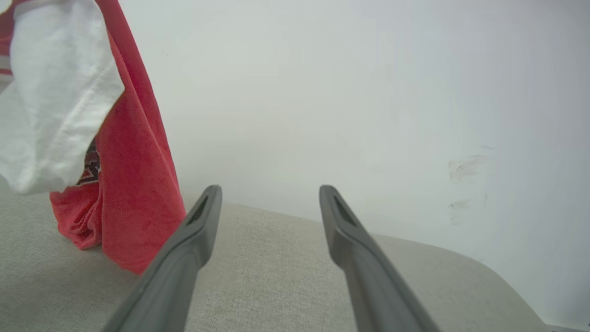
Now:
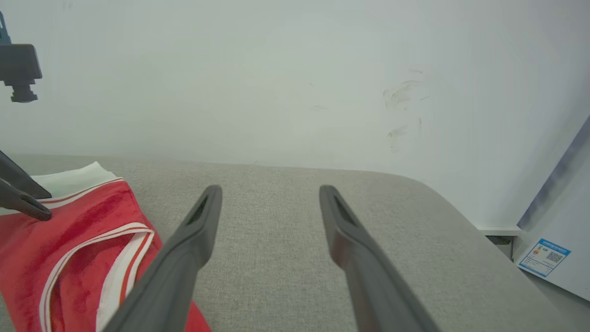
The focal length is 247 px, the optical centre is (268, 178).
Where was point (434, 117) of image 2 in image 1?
[502, 195]
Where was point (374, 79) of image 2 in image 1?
[439, 150]
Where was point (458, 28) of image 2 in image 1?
[533, 110]
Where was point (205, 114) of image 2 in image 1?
[265, 163]
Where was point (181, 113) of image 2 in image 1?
[243, 159]
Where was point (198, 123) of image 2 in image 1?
[257, 170]
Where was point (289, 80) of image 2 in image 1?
[352, 142]
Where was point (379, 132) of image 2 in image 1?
[439, 203]
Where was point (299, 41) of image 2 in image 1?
[367, 108]
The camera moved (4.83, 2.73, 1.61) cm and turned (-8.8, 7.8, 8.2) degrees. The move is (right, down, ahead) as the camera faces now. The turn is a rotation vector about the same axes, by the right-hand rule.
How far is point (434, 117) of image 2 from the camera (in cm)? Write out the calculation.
Match in image 1: (502, 195)
Lens distortion: too large to triangulate
Depth by eye ≈ 58.1 cm
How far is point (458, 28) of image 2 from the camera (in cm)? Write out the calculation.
Match in image 1: (533, 110)
Lens distortion: too large to triangulate
Depth by eye ≈ 49.0 cm
